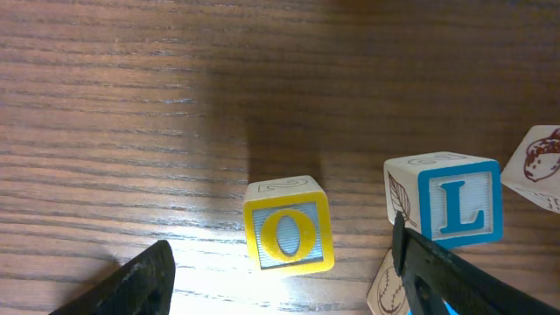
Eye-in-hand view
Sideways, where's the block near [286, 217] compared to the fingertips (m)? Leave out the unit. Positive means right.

0.003

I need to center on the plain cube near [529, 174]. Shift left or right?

right

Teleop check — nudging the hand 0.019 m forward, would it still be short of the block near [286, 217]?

nope

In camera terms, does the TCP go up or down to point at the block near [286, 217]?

up

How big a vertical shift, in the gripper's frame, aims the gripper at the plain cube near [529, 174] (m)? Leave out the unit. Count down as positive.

-0.016

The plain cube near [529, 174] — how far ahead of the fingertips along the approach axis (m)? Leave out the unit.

0.032

